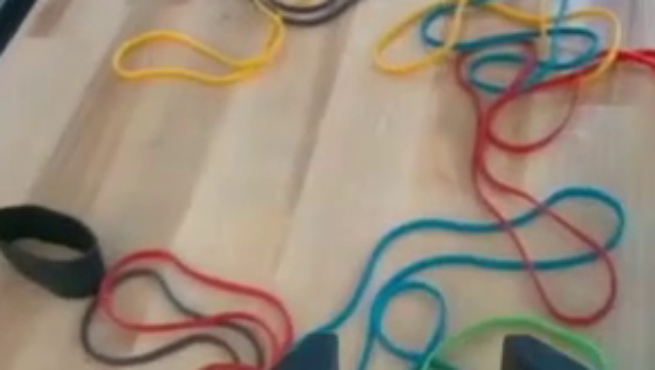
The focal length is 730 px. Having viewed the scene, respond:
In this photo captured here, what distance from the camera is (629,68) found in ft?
0.982

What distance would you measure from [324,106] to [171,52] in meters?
0.092

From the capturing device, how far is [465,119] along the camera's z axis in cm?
30.0

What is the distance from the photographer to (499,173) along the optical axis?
0.916 ft

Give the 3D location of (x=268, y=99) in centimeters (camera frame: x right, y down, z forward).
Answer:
(-2.6, -3.7, 33.2)

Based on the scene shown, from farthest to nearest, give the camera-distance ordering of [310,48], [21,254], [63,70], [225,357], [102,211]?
[63,70] → [310,48] → [102,211] → [21,254] → [225,357]

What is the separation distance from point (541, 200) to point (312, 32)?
145mm

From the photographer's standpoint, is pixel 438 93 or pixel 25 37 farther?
pixel 25 37

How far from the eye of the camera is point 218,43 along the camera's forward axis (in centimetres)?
36.4

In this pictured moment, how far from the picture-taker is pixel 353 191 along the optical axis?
0.289 meters

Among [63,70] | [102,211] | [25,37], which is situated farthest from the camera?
[25,37]

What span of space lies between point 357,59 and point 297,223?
0.092 meters

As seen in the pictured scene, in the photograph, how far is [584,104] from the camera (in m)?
0.292

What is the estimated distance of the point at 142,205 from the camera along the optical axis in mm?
308

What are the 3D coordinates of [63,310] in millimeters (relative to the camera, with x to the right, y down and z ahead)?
(-100, 48, 281)

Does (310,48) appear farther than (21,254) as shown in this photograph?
Yes

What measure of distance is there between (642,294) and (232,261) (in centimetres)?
14.8

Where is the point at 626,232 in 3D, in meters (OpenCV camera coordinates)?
(0.106, 0.017, 0.251)

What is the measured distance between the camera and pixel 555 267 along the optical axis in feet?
0.813

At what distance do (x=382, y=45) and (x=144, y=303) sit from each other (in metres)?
0.156

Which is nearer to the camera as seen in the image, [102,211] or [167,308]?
[167,308]

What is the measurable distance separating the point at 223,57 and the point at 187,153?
0.196ft

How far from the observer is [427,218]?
0.273 meters
